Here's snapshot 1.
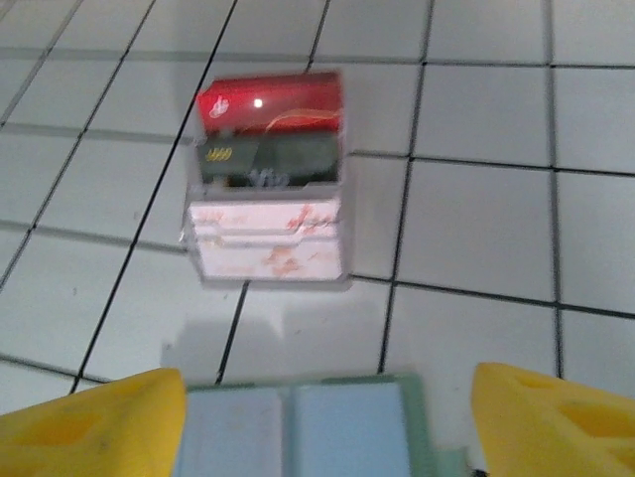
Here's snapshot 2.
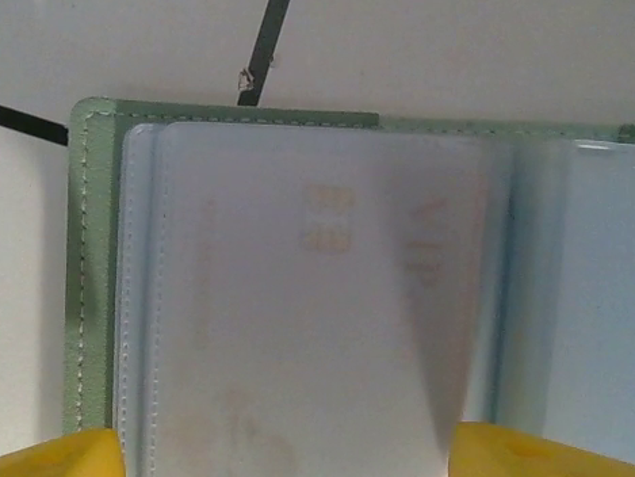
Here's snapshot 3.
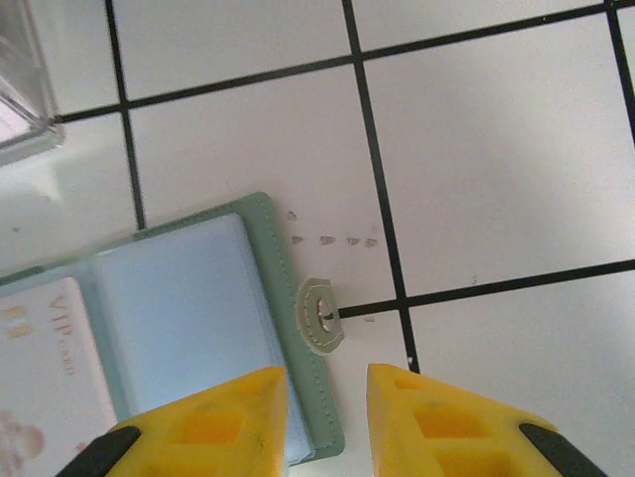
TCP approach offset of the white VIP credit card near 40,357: 4.7 cm
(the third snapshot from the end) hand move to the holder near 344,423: Right 1.3 cm, down 11.5 cm, forward 8.3 cm
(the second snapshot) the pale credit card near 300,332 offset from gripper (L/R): Right 0.3 cm
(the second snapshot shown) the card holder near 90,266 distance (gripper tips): 5.1 cm
